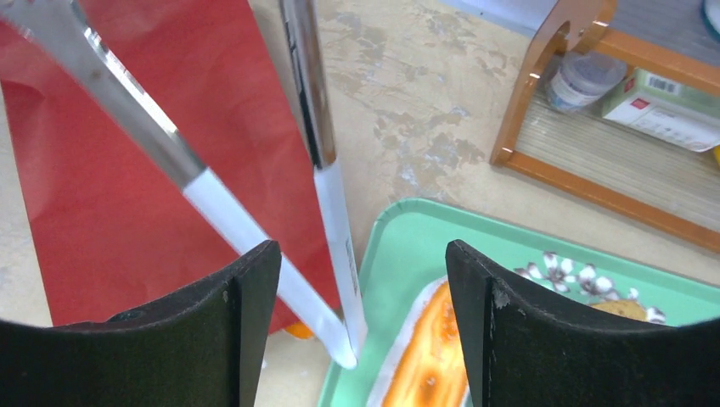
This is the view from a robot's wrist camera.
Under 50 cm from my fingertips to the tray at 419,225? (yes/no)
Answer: Yes
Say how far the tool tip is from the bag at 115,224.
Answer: Looks like 25.7 cm.
